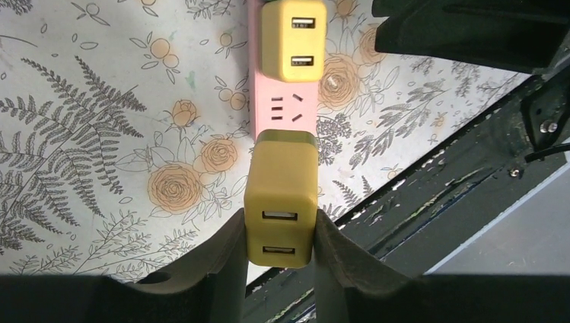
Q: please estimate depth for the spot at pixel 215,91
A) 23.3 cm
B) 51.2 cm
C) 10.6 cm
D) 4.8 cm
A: A) 23.3 cm
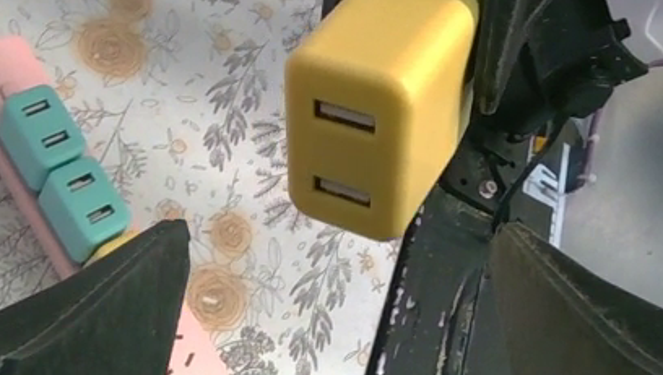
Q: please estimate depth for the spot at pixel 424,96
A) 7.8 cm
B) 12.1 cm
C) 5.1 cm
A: B) 12.1 cm
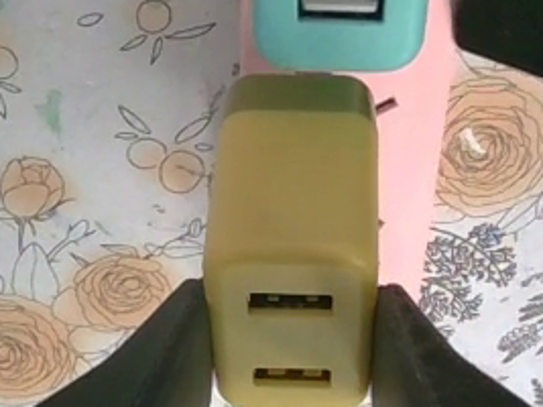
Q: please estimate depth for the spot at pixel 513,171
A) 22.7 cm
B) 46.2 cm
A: A) 22.7 cm
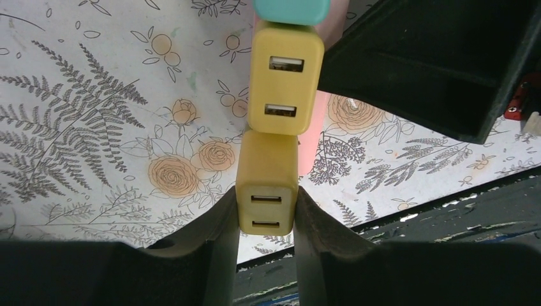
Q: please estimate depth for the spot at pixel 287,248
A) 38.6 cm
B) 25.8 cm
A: B) 25.8 cm
